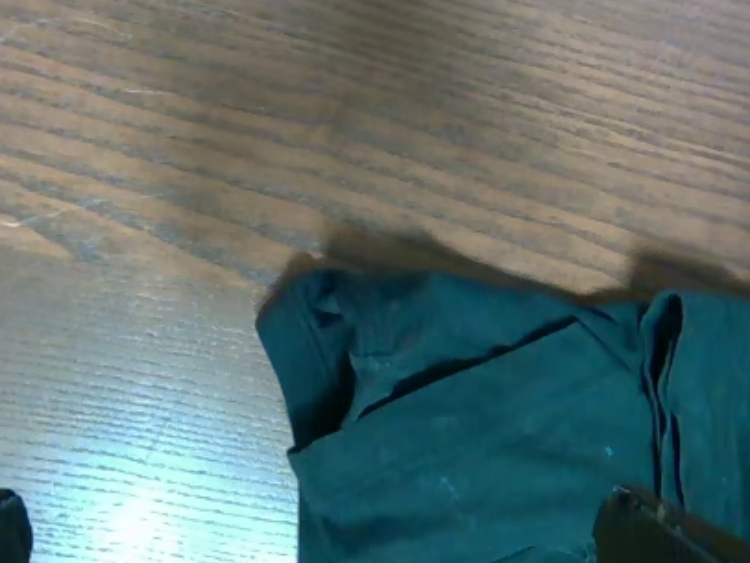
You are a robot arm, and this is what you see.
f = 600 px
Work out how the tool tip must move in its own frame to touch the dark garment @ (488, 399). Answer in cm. Shift 6.6 cm to the right, 6.0 cm down and 11.9 cm forward.
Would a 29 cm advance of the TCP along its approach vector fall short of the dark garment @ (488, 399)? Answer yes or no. No.
